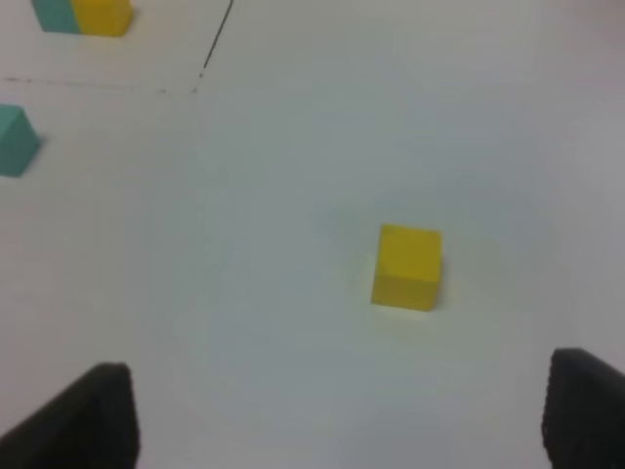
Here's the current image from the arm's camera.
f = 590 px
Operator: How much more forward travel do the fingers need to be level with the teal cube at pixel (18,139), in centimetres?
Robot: 35.7
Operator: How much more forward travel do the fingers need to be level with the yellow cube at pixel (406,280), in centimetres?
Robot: 23.6
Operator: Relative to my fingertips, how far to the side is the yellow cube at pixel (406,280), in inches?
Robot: 2.5 right
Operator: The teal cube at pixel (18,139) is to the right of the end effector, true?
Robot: nope
